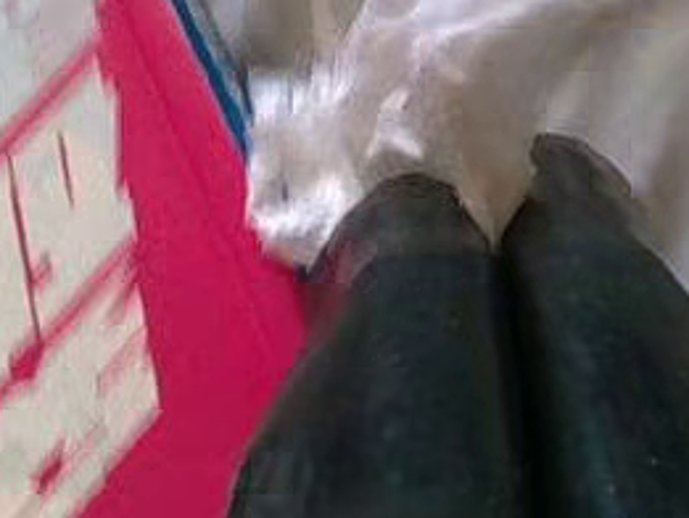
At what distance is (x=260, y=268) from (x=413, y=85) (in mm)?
26

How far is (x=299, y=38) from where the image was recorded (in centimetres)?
13.1

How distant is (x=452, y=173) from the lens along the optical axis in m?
0.109

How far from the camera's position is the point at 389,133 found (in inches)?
4.59

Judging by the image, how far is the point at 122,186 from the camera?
0.125 meters

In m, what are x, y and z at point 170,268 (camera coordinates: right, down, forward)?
(-0.019, 0.001, 0.120)

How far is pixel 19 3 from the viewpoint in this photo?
5.30 inches

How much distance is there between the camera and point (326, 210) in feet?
0.383

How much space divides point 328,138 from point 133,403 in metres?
0.035

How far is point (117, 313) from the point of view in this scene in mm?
121

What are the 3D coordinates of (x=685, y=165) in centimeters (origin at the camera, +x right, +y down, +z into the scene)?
(3.8, -1.0, 11.5)

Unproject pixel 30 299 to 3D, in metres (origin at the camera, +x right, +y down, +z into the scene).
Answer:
(-0.035, 0.004, 0.124)

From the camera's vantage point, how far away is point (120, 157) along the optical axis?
12.6 cm

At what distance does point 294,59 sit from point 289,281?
3.0 cm

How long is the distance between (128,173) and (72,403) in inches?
1.02

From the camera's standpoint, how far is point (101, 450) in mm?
118

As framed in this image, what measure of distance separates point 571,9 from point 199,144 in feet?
0.149
